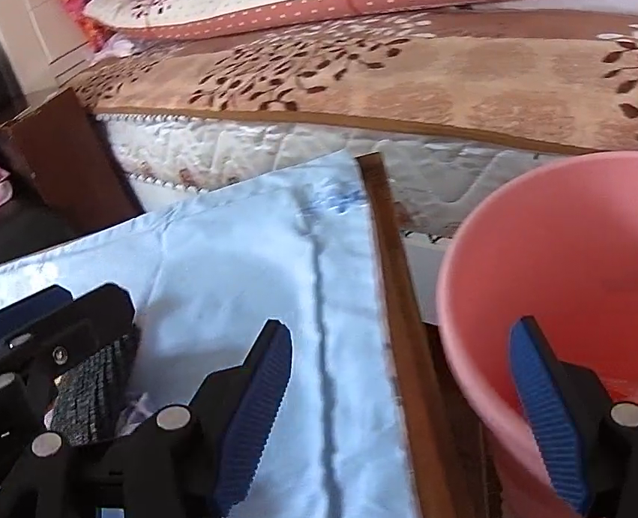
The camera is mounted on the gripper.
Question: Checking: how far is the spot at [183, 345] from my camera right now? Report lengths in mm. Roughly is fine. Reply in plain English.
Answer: The spot at [183, 345] appears at a camera distance of 291 mm.

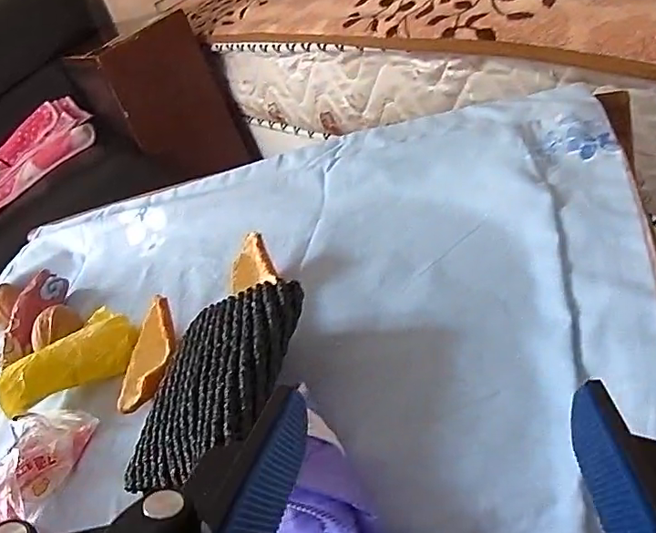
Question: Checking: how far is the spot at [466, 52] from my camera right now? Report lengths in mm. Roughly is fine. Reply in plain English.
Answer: The spot at [466, 52] appears at a camera distance of 516 mm.

